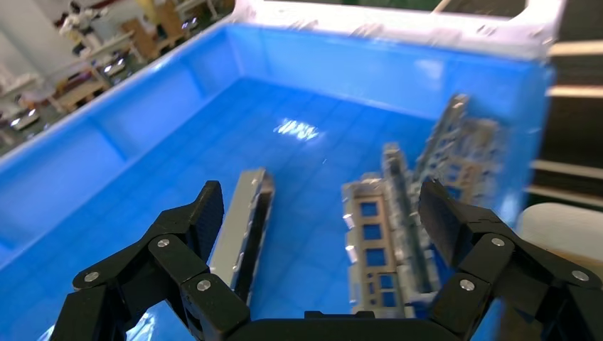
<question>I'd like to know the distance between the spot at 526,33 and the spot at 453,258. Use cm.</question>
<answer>About 40 centimeters, straight-line.</answer>
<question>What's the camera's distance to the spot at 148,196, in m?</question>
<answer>It's 0.33 meters away.</answer>
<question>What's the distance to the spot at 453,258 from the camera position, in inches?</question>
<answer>Estimated at 5 inches.</answer>
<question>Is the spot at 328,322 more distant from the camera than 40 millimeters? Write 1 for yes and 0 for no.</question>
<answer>1</answer>
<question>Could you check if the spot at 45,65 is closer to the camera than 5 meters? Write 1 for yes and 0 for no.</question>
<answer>1</answer>
